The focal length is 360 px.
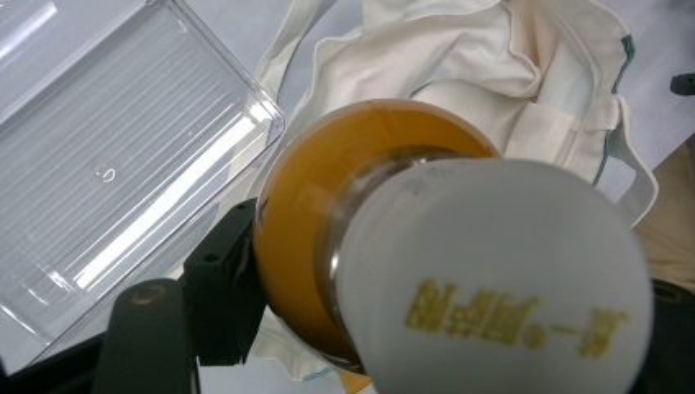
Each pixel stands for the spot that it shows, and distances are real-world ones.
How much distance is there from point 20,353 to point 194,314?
30.8cm

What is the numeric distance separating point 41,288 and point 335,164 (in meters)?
0.314

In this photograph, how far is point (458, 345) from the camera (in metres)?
0.051

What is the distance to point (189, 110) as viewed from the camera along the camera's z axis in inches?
11.07

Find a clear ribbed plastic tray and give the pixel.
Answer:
(105, 164)

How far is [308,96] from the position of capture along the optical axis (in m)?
0.214

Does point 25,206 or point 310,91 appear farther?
point 25,206

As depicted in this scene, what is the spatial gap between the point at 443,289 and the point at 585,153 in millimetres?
257

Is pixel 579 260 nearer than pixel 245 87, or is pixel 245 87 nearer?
pixel 579 260

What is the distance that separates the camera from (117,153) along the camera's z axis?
0.904ft

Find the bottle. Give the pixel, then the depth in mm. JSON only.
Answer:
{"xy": [304, 229], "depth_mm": 84}

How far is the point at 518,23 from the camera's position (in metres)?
0.286

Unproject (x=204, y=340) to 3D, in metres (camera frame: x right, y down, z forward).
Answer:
(-0.033, 0.034, 0.083)

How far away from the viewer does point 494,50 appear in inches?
10.49

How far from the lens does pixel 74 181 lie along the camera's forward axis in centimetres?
27.3

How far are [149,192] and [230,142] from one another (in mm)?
75

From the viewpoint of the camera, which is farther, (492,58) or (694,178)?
(694,178)

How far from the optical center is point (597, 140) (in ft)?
0.797

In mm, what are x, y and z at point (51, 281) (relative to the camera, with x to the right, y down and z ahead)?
(-231, 67, 276)

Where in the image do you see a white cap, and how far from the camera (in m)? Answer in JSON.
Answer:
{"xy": [492, 271], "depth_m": 0.051}
